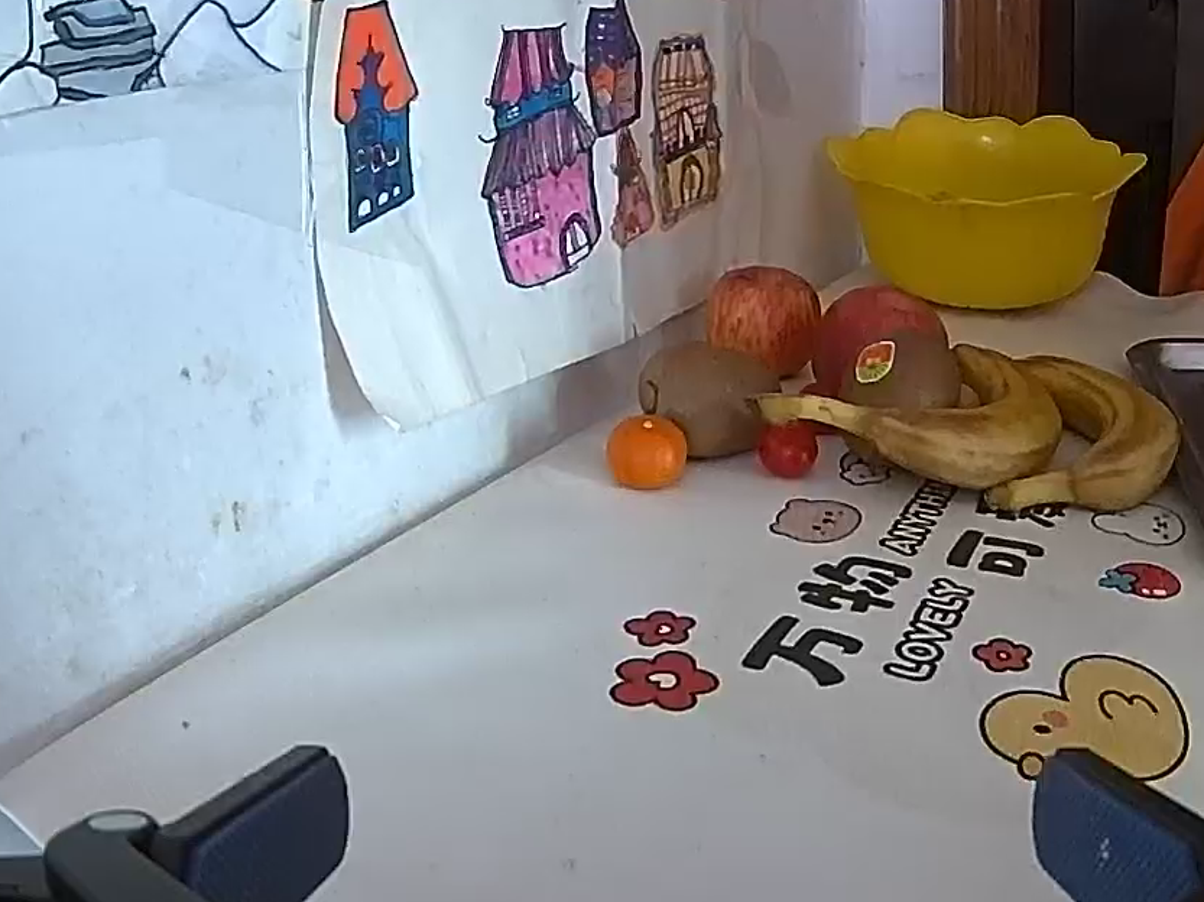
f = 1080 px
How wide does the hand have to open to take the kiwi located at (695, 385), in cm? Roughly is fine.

about 6 centimeters

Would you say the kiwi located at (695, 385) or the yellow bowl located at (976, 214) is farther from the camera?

the yellow bowl

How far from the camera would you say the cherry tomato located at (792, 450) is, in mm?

about 448 millimeters

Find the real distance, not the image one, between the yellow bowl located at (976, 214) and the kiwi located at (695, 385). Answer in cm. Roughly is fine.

about 28 centimeters

